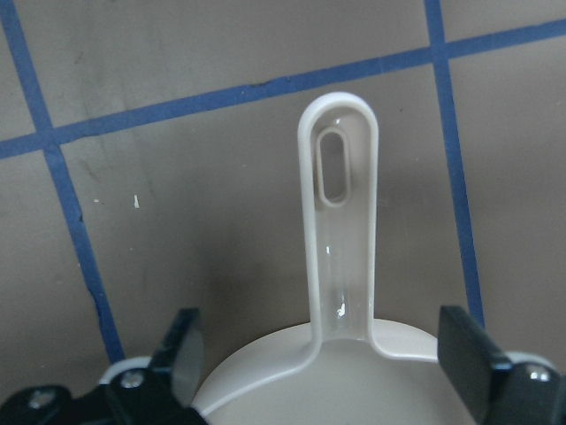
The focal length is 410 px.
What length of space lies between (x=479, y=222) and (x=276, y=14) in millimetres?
181

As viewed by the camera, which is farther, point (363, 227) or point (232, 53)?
point (232, 53)

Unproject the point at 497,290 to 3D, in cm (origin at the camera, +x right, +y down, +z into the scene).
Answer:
(14.0, 5.4, 27.8)

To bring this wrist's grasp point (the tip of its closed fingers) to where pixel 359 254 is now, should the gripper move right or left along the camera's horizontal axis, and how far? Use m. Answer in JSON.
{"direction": "right", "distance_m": 0.021}

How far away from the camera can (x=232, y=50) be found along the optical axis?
0.24m

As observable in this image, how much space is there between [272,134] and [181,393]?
7.34 inches

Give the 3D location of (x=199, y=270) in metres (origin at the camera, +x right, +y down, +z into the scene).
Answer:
(-0.057, 0.037, 0.260)

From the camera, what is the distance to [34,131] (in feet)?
0.78

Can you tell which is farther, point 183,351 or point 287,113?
point 287,113

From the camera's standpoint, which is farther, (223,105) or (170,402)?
(223,105)

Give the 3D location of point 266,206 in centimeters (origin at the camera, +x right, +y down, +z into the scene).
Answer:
(-1.5, -0.3, 25.7)

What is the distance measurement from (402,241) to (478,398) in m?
0.16

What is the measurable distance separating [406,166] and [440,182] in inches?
0.99

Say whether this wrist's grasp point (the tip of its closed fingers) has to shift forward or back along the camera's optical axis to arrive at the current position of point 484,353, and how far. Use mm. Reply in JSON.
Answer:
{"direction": "back", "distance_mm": 49}

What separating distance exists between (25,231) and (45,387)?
18.8cm

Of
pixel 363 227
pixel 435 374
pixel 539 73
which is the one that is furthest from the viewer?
pixel 435 374

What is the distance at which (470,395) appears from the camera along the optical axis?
0.390 feet

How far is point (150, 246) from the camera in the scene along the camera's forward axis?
0.838ft

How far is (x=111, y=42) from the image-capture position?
0.769 ft

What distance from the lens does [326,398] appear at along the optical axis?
0.911 feet

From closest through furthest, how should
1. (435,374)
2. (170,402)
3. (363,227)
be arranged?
1. (170,402)
2. (363,227)
3. (435,374)

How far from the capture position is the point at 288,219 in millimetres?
259

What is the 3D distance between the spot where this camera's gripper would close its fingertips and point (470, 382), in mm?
58

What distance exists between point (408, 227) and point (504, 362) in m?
0.16

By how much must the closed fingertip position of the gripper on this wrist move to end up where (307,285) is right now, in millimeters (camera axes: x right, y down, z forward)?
(0, 10, 109)

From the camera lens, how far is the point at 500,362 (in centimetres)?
10.8

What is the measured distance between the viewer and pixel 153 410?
0.08 meters
